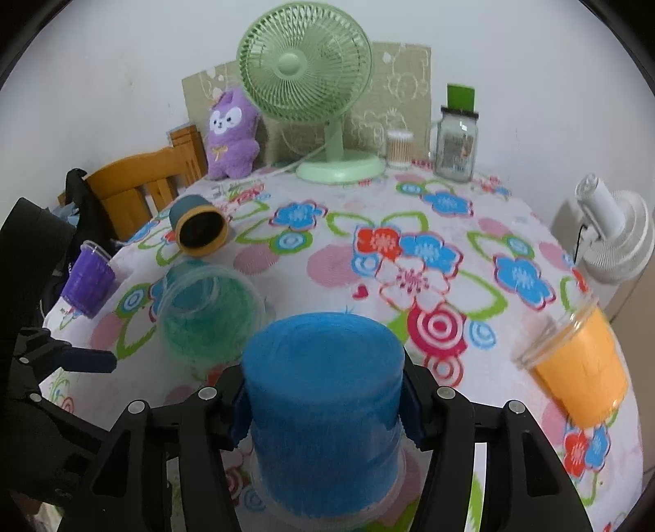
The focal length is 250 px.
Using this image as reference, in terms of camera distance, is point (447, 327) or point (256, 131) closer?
point (447, 327)

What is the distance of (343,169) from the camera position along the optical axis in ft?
1.361

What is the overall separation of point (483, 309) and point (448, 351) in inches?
2.34

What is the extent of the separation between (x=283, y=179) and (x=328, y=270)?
297mm

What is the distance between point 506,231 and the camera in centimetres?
27.6

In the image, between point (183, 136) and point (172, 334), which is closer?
point (172, 334)

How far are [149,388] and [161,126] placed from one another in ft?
2.360

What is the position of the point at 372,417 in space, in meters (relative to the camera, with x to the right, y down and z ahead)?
(0.014, 0.042, 0.068)

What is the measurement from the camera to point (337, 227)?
0.300 metres

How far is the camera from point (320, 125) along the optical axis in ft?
1.646

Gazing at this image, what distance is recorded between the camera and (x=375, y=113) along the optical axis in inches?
18.19

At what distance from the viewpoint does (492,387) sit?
0.446ft

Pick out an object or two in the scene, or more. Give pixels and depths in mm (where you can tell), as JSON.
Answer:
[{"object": "blue cup", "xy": [323, 392]}, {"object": "green fan", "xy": [307, 61]}, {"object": "orange cup", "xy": [577, 368]}, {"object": "flowered tablecloth", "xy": [409, 253], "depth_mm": 252}]

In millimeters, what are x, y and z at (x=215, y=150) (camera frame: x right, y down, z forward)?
(-242, -284, 464)

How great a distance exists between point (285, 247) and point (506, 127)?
590 mm

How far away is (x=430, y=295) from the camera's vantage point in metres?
0.206

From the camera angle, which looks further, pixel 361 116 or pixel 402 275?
pixel 361 116

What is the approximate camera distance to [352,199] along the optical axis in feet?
1.177
